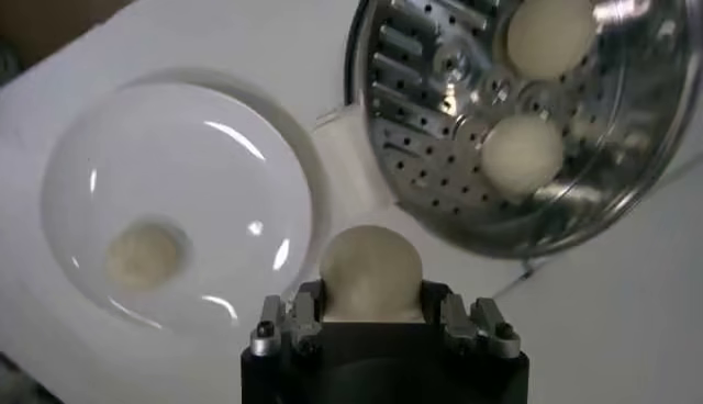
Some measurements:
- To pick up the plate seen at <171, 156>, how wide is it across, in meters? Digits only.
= 0.318
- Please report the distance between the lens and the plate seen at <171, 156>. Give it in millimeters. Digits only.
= 446
